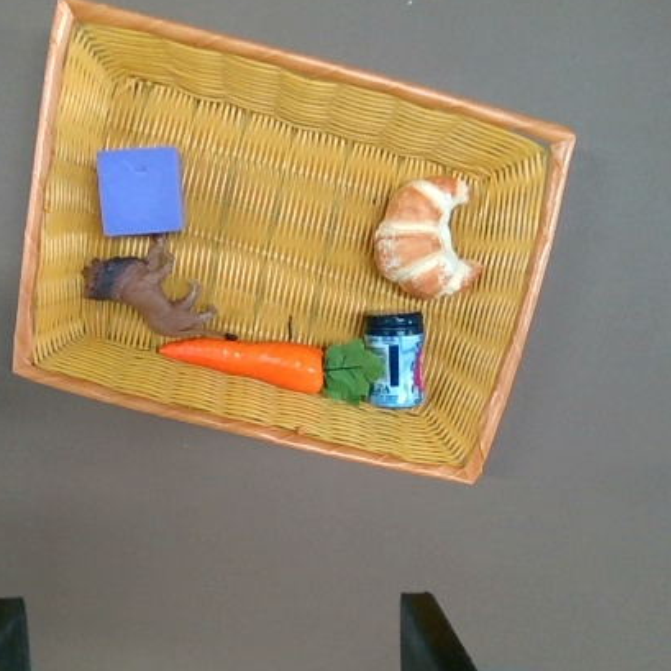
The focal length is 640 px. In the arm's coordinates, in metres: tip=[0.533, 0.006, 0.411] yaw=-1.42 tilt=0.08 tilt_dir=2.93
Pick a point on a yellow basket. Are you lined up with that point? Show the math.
Yellow basket: at (296, 145)
Going straight down, the gripper lands at: (254, 356)
Offset right in the picture ≈ 0.036 m
Offset up in the picture ≈ 0.175 m
Picture right, in the arm's axes = (cos(yaw), sin(yaw)) = (cos(-1.42), sin(-1.42)) = (0.150, -0.989)
Picture up, in the arm's axes = (-sin(yaw), cos(yaw)) = (0.989, 0.150)
Move = offset right * picture right + offset up * picture up = 0.036 * (0.150, -0.989) + 0.175 * (0.989, 0.150) = (0.178, -0.009) m
Target = tip + move = (0.533, 0.006) + (0.178, -0.009) = (0.711, -0.003) m
Length of the move = sqrt(0.178^2 + (-0.009)^2) = 0.178 m
Lined up (within 0.02 m)? 0.178 >= 0.02, so no
